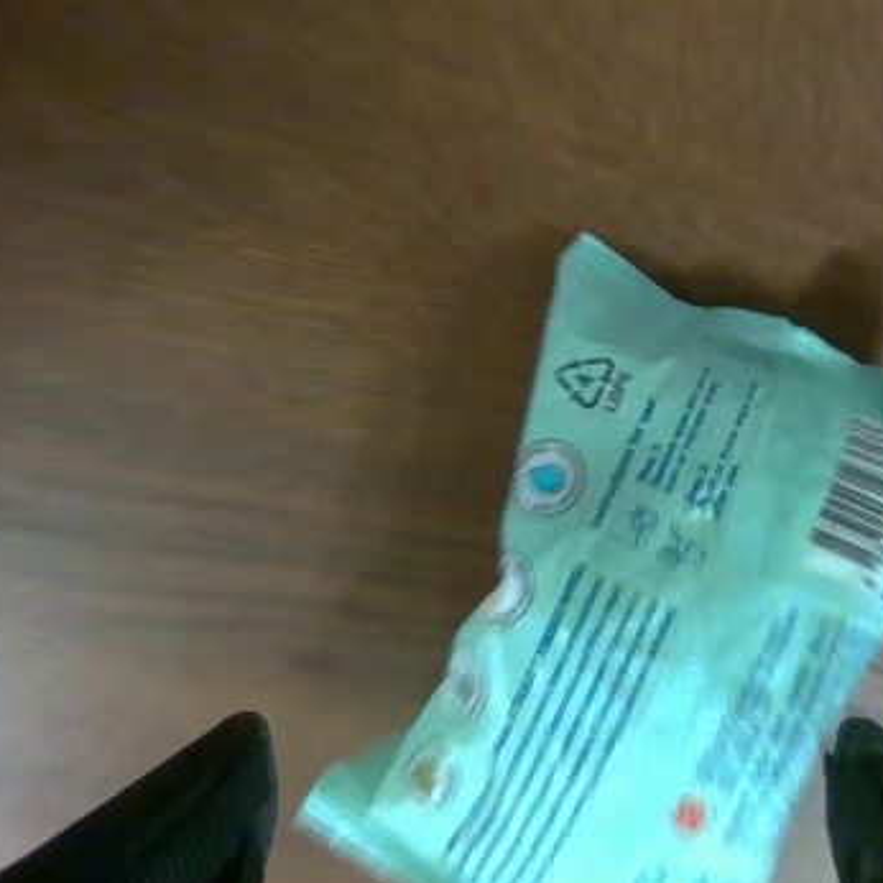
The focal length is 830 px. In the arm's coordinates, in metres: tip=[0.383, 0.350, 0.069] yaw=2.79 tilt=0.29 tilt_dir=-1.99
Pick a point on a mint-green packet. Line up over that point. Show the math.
Mint-green packet: at (749, 473)
Where the gripper would land: (542, 654)
Error right in the picture: about 0.031 m
Error up in the picture: about 0.028 m
Picture right, in the arm's axes = (cos(yaw), sin(yaw)) = (cos(2.79), sin(2.79)) = (-0.939, 0.344)
Picture up, in the arm's axes = (-sin(yaw), cos(yaw)) = (-0.344, -0.939)
Move = error right * picture right + error up * picture up = 0.031 * (-0.939, 0.344) + 0.028 * (-0.344, -0.939) = (-0.039, -0.016) m
Goal = tip + move = (0.383, 0.350) + (-0.039, -0.016) = (0.344, 0.334) m
Length of the move = sqrt((-0.039)^2 + (-0.016)^2) = 0.042 m
Lined up to begin with (within 0.02 m)? 0.042 >= 0.02, so no
